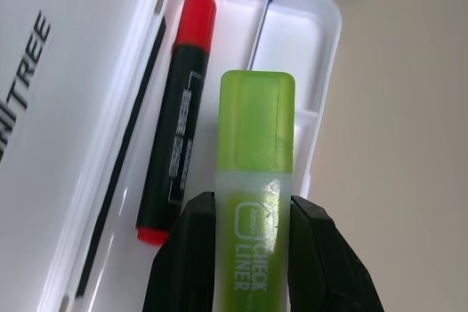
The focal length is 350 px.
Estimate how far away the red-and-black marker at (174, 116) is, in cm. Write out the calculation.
Actual size: about 1.7 cm
Endpoints: (159, 114), (196, 121)
Size in the image = sqrt((196 - 159)^2 + (121 - 114)^2) = 38 px
Depth = focal length * actual size / size in the image = 350 * 1.7 / 38 = 15.7 cm
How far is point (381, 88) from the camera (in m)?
0.174
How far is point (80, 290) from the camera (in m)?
0.153
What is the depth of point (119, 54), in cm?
15.9
